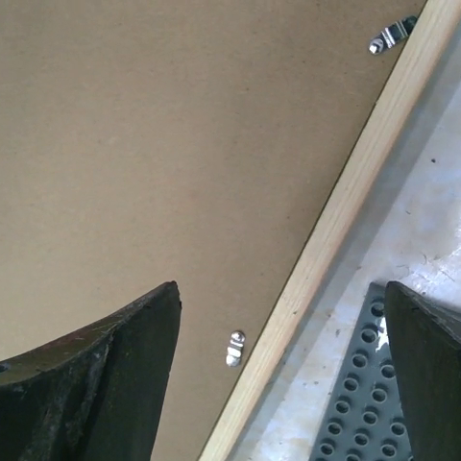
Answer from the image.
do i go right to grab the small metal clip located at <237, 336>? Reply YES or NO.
NO
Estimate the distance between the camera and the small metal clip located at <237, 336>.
0.241 m or so.
